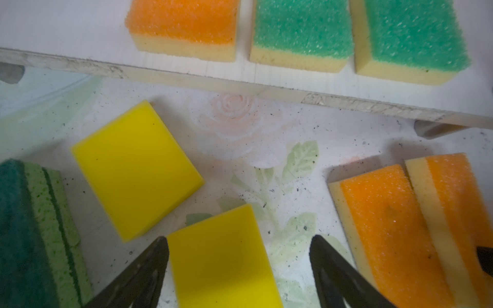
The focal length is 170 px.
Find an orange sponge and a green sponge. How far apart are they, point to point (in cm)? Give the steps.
Orange sponge: pixel (189, 28), depth: about 11.2 cm
Green sponge: pixel (302, 30), depth: about 11.5 cm
Gap in the image plane: about 7.4 cm
Depth gap = 11.5 - 11.2 = 0.3 cm
Straight-line distance = sqrt(gap in the image plane^2 + depth gap^2) = sqrt(7.4^2 + 0.3^2) = 7.4 cm
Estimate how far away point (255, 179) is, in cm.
17.3
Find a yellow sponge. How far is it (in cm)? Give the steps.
Pixel: (139, 171)
Opposite edges: (108, 124), (165, 214)
Span in pixels = sqrt((165 - 108)^2 + (214 - 124)^2) = 107 px
Actual span: about 8.5 cm
Depth = focal length * actual span / span in pixels = 170 * 8.5 / 107 = 13.5 cm
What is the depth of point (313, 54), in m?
0.12
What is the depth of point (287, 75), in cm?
12.9
